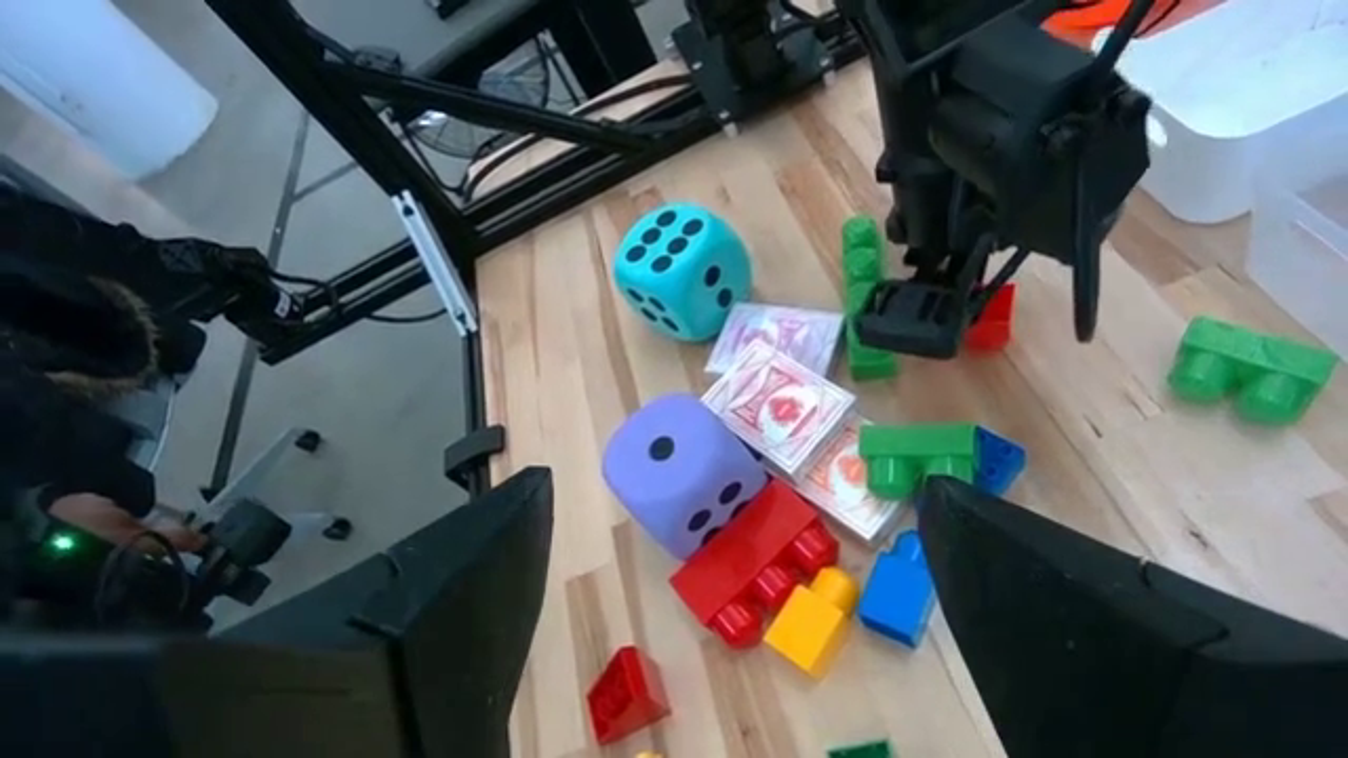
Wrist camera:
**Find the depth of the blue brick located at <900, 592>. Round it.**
37cm

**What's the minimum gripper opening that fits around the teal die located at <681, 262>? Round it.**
10cm

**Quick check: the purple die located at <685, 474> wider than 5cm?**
yes

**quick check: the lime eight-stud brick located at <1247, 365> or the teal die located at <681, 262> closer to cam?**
the lime eight-stud brick

